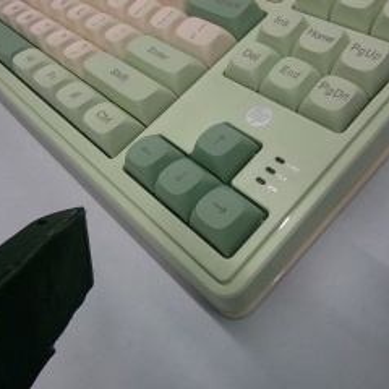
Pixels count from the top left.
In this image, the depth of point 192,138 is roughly 0.13 m.
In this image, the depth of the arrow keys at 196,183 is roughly 0.11 m.
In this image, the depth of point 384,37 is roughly 0.13 m.
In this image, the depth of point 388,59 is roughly 0.12 m.
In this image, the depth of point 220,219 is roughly 0.11 m.
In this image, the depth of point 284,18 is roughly 0.14 m.
